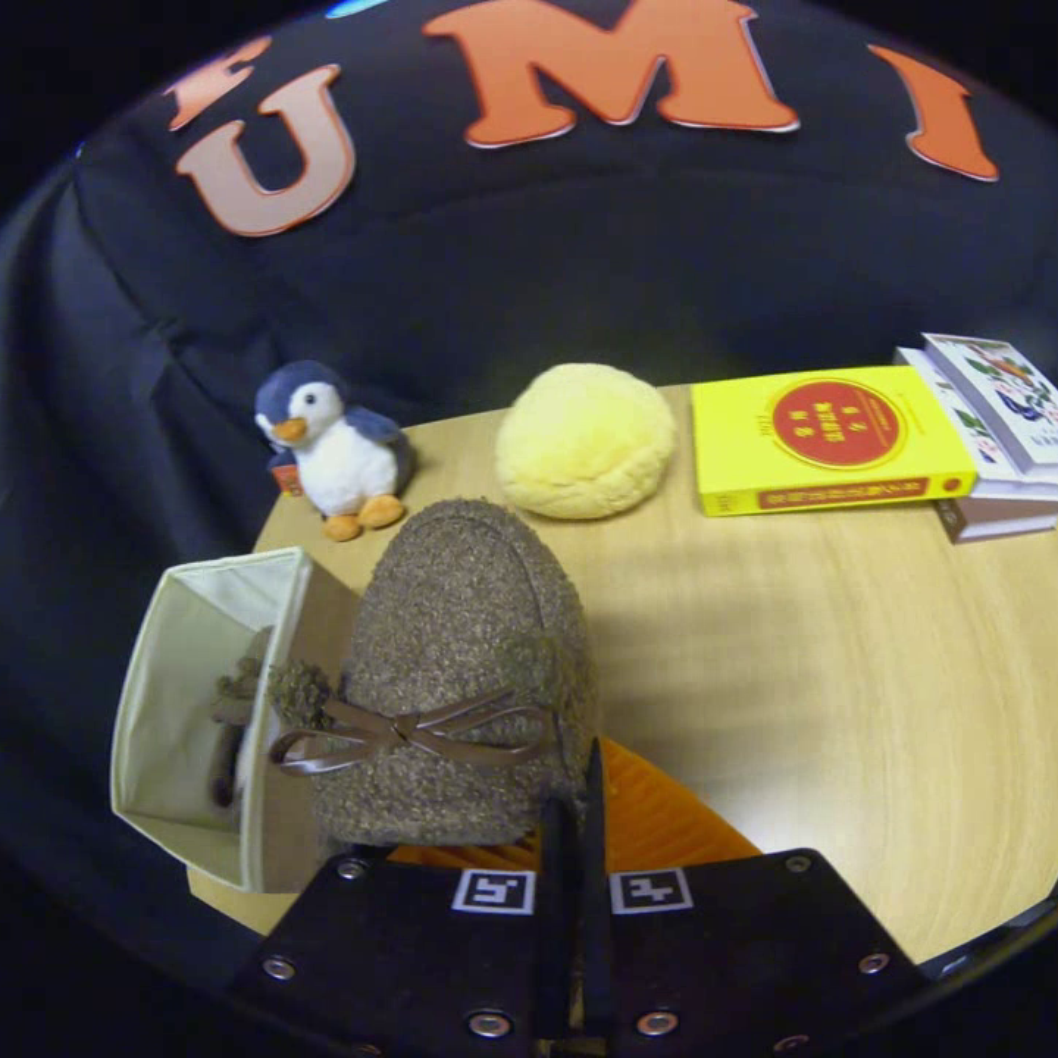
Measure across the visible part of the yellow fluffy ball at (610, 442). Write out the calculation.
Actual size ≈ 15.7 cm
Endpoints: (494, 442), (678, 442)
Apparent size = 678 − 494 = 184 px
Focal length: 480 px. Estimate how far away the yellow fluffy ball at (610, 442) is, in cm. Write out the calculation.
Distance from the camera = focal length × actual size ÷ apparent size = 480 × 15.7 ÷ 184 = 41.0 cm
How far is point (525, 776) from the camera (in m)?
0.100
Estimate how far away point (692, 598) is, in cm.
37.7
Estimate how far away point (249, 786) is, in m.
0.181
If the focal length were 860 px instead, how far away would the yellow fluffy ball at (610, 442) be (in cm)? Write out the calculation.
Distance from the camera = focal length × actual size ÷ apparent size = 860 × 15.7 ÷ 184 = 73.4 cm
